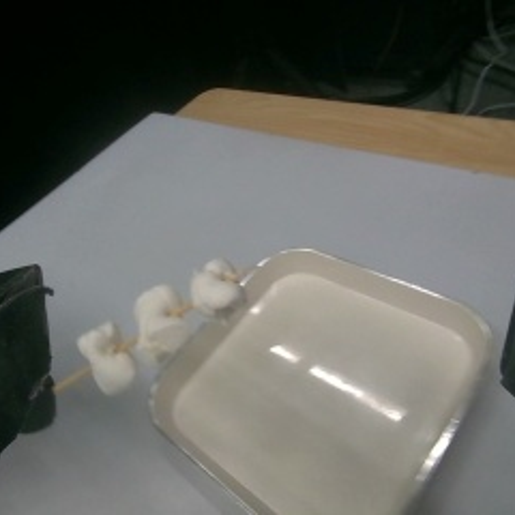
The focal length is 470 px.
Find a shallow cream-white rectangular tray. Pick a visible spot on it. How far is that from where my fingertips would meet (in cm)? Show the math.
Where the fingertips would meet: pixel (263, 284), depth: about 11.2 cm
Shallow cream-white rectangular tray: pixel (314, 391), depth: about 26.1 cm
Ahead = object depth - fingertip depth = 26.1 - 11.2 = 14.9 cm
Right of the fingertips: about 4.0 cm
Down from the fingertips: about 6.9 cm
Straight-line distance = sqrt(ahead^2 + right^2 + down^2) = sqrt(14.9^2 + 4.0^2 + 6.9^2) = 16.9 cm
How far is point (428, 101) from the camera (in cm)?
151.9
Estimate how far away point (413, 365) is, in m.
0.25
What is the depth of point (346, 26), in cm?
141.1
